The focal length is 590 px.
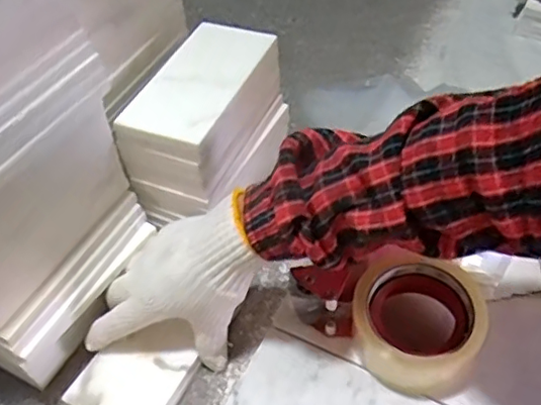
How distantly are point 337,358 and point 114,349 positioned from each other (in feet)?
0.589

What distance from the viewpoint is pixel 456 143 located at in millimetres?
313

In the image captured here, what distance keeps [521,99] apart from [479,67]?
0.466m

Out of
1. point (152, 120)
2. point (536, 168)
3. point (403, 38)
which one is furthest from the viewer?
point (403, 38)

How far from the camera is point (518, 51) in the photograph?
743 millimetres

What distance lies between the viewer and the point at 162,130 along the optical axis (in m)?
0.448

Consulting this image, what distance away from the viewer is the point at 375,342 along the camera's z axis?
433 mm

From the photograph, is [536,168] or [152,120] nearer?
[536,168]

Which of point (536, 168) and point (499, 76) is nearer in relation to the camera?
point (536, 168)

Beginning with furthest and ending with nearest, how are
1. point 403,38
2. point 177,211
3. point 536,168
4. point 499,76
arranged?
point 403,38 > point 499,76 > point 177,211 > point 536,168

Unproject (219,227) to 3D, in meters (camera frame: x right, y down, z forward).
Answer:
(-0.036, 0.018, 0.419)

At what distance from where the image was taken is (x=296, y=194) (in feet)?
1.221

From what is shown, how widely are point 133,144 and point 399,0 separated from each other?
54.1 cm

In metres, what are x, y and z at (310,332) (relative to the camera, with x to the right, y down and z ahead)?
(0.034, 0.109, 0.492)

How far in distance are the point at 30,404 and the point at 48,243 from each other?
143 millimetres

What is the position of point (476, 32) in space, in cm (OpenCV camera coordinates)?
(27.3, -22.5, 78.4)

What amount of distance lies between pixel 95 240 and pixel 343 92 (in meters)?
0.349

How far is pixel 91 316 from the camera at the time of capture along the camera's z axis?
49.2 cm

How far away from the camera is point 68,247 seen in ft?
1.456

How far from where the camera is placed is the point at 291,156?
384 millimetres

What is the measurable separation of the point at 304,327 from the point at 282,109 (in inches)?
8.36

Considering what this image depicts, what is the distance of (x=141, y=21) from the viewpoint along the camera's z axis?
528 millimetres

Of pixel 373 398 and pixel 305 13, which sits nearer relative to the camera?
pixel 373 398
